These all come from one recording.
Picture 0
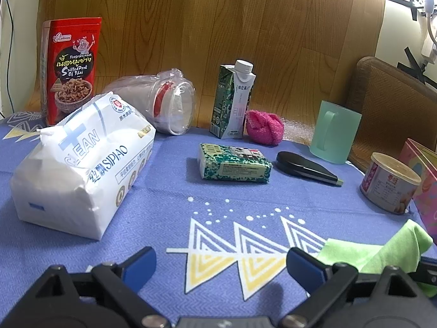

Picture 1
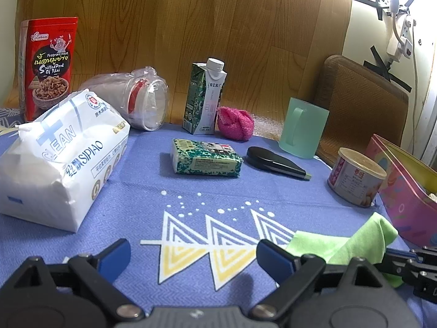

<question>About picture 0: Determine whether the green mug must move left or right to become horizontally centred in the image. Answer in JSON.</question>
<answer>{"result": "left"}</answer>
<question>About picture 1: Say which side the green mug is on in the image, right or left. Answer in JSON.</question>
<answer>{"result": "right"}</answer>
